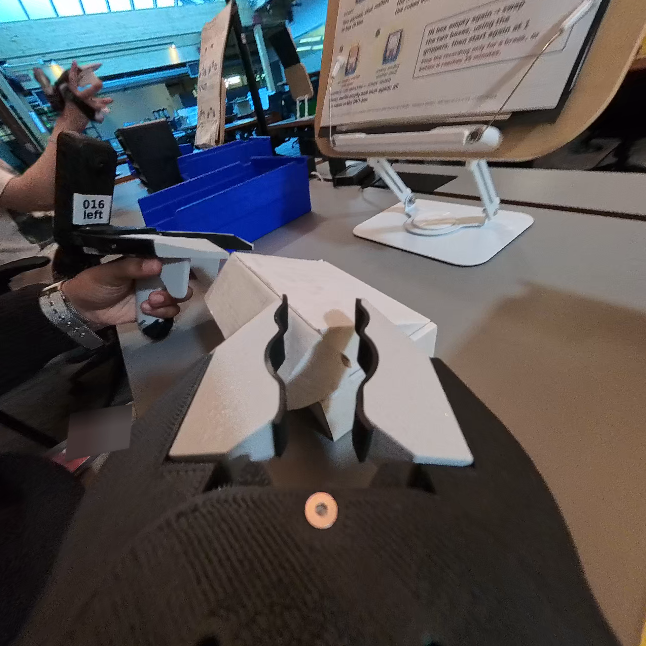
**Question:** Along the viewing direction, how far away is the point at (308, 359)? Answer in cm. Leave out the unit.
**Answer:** 14.8

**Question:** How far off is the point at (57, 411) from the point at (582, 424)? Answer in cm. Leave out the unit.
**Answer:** 182.6

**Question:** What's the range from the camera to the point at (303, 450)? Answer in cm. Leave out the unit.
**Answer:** 20.3

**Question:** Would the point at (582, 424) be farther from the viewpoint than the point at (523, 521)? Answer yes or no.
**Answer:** yes

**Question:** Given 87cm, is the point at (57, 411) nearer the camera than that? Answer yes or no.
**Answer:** no

